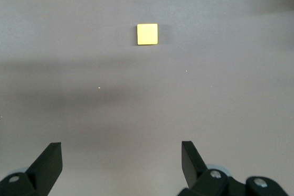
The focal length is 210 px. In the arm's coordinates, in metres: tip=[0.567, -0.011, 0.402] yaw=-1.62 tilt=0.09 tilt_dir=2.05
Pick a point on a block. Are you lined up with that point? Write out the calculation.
Block: at (148, 33)
Spot straight below the gripper: (140, 69)
Gap right in the picture ≈ 0.019 m
Gap up in the picture ≈ 0.094 m
Picture right, in the arm's axes = (cos(yaw), sin(yaw)) = (cos(-1.62), sin(-1.62)) = (-0.049, -0.999)
Picture up, in the arm's axes = (-sin(yaw), cos(yaw)) = (0.999, -0.049)
Move = gap right * picture right + gap up * picture up = 0.019 * (-0.049, -0.999) + 0.094 * (0.999, -0.049) = (0.093, -0.024) m
New position = tip + move = (0.567, -0.011) + (0.093, -0.024) = (0.660, -0.035) m
Length of the move = sqrt(0.093^2 + (-0.024)^2) = 0.096 m
Lined up (within 0.02 m)? 0.096 >= 0.02, so no
